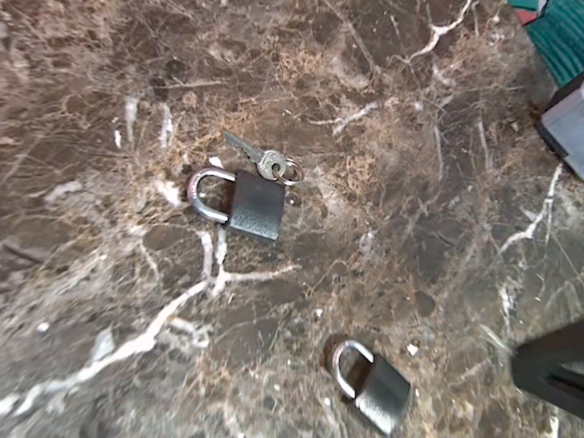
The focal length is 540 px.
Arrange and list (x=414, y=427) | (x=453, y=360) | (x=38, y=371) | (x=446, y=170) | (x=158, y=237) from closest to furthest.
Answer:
(x=38, y=371), (x=158, y=237), (x=414, y=427), (x=453, y=360), (x=446, y=170)

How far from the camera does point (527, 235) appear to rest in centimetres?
41.3

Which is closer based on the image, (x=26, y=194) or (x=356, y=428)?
(x=26, y=194)

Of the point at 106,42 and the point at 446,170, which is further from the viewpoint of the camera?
the point at 446,170

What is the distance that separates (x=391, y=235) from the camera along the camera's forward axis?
1.149ft

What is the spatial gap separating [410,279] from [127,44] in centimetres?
20.9

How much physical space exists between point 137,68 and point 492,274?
266mm

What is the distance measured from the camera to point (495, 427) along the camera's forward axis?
0.34 meters

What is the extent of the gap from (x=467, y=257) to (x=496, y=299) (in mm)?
37

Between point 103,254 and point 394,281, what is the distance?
0.17 m

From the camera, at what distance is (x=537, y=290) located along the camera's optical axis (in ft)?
1.31

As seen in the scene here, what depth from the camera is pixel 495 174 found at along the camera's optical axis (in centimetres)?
41.6

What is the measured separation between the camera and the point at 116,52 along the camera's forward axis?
0.30m

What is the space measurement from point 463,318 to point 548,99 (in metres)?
0.25

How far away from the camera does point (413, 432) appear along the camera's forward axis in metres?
0.32

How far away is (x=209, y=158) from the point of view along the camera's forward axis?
0.31 metres

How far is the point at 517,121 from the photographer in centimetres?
44.9

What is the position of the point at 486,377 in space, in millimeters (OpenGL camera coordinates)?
(133, -100, -353)

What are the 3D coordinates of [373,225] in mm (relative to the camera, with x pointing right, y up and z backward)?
(55, -3, -346)

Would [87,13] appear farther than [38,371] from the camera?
Yes

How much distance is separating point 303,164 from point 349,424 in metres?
0.14

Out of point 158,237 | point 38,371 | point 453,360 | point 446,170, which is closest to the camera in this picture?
point 38,371

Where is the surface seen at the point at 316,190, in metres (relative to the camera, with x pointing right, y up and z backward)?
(0.018, 0.017, -0.334)
